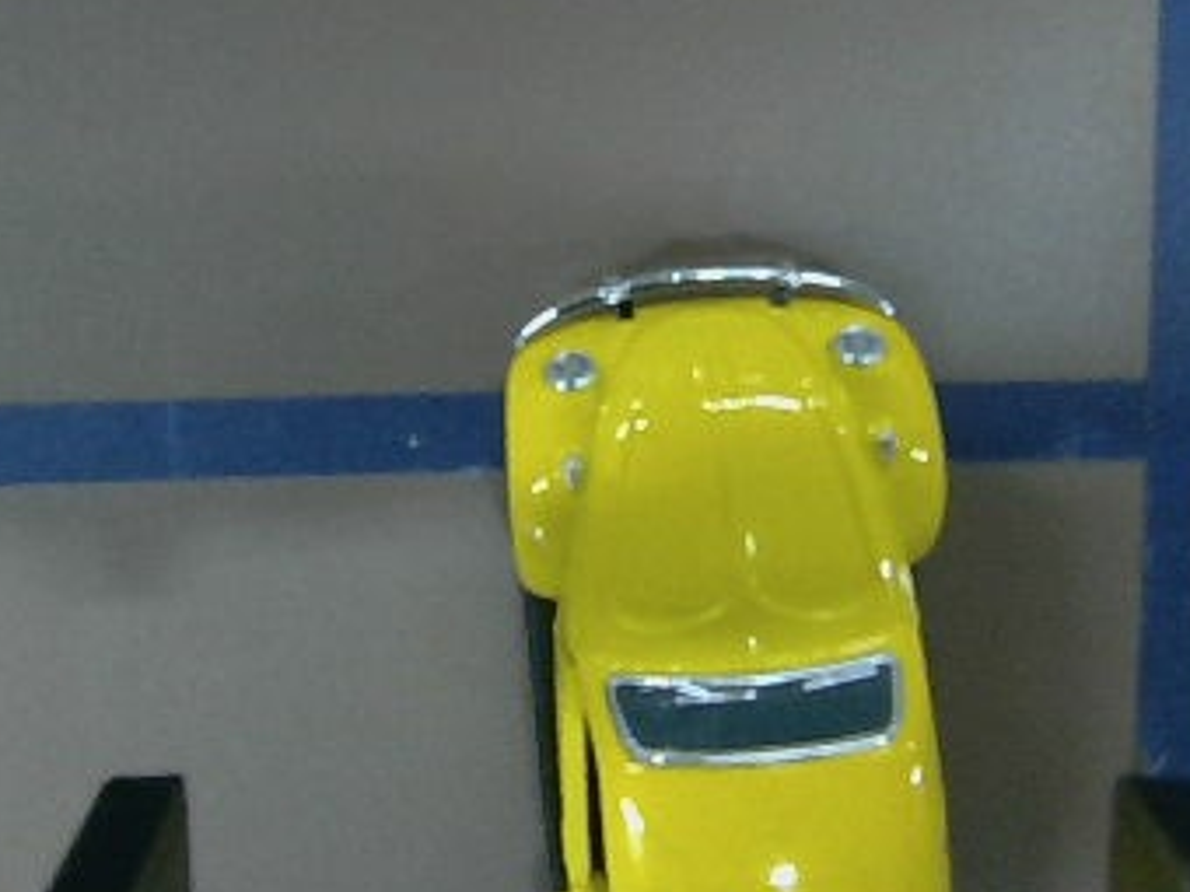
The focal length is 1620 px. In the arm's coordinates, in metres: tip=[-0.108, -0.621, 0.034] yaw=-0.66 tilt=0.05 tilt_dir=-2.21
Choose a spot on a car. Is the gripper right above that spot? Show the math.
Car: pixel (754, 764)
Going straight down, the gripper lands at: (638, 824)
Error right in the picture ≈ 0.011 m
Error up in the picture ≈ 0.006 m
Picture right, in the arm's axes = (cos(yaw), sin(yaw)) = (cos(-0.66), sin(-0.66)) = (0.790, -0.613)
Picture up, in the arm's axes = (-sin(yaw), cos(yaw)) = (0.613, 0.790)
Move = error right × picture right + error up × picture up = 0.011 × (0.790, -0.613) + 0.006 × (0.613, 0.790) = (0.012, -0.002) m
New position = tip + move = (-0.108, -0.621) + (0.012, -0.002) = (-0.096, -0.623) m
Distance to move = √(0.012² + (-0.002)²) = 0.012 m
Lined up (within 0.02 m)? 0.012 < 0.02, so yes
